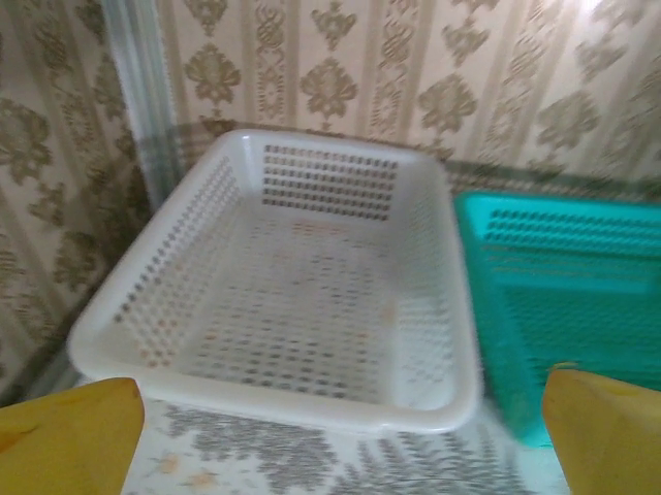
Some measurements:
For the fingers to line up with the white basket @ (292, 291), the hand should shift 47 millimeters left.
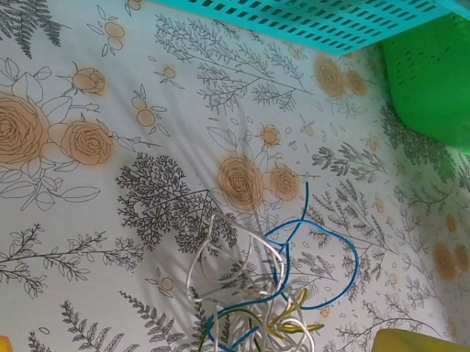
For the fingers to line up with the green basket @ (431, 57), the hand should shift 230 millimeters right.
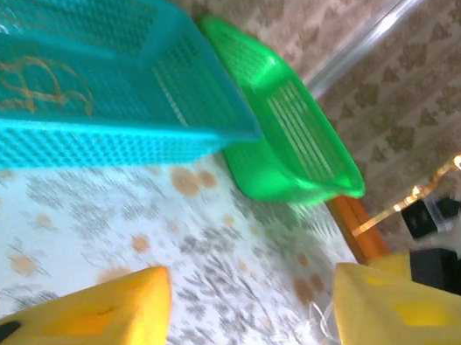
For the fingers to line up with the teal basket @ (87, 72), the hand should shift 208 millimeters left.
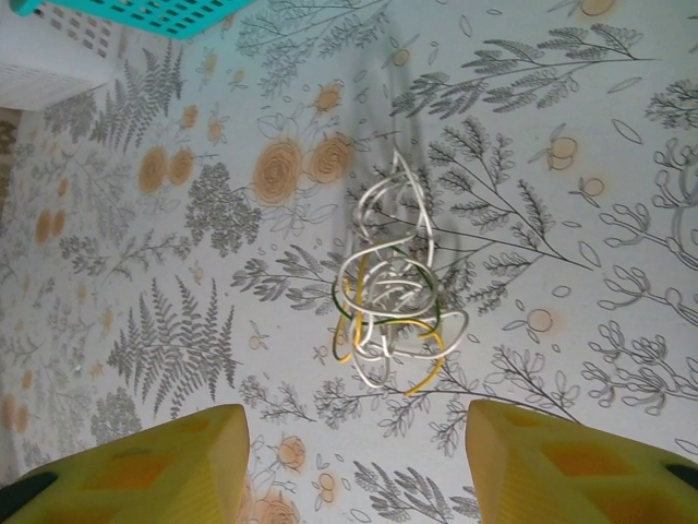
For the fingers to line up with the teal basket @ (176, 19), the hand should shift 127 millimeters left.
